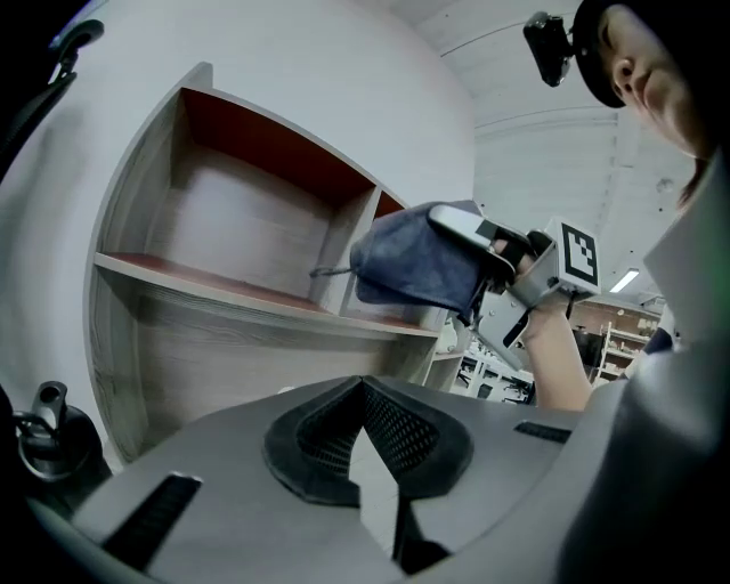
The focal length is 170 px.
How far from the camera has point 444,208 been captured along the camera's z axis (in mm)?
167

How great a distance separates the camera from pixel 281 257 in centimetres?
29.6

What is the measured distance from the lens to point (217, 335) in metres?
0.240

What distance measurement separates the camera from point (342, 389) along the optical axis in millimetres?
90

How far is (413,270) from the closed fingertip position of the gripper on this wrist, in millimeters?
101

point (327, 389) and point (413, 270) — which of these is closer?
point (327, 389)

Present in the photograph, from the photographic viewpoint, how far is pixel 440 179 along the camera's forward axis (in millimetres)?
563

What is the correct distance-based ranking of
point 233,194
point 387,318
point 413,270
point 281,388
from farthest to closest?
point 387,318
point 281,388
point 233,194
point 413,270

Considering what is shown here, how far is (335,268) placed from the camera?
0.878ft

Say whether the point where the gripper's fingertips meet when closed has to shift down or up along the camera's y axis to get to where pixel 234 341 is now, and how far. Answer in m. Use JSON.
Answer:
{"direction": "down", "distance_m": 0.035}

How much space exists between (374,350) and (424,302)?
338mm

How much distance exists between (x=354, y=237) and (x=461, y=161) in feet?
2.834

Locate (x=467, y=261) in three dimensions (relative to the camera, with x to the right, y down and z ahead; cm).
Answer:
(10.5, -3.1, 15.8)

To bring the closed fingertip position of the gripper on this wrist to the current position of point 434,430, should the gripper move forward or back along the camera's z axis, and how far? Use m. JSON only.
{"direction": "back", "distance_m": 0.057}

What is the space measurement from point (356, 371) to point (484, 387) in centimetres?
292.1

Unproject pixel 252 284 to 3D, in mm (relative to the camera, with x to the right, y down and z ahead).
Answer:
(-195, -14, 273)

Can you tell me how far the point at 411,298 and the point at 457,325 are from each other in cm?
55.8

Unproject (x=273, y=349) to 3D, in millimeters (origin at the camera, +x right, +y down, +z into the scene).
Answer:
(-176, 112, 305)

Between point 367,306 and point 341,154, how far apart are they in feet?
1.090

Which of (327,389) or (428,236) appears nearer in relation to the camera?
(327,389)

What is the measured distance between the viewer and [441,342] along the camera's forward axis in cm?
47.1

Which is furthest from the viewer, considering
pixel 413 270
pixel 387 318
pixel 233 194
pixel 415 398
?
pixel 387 318

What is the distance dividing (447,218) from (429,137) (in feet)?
2.071

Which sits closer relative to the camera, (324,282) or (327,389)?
(327,389)

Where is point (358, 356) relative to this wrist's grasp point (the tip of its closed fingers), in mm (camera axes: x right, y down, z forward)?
(-20, 117, 329)

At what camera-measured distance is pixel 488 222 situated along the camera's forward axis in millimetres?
138

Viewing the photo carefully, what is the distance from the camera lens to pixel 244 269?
262 millimetres
